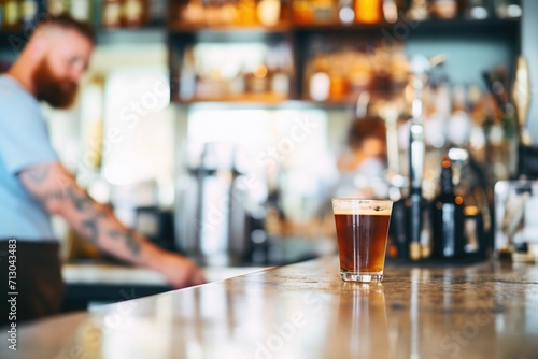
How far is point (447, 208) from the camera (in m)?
1.533
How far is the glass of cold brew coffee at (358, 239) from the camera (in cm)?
99.3
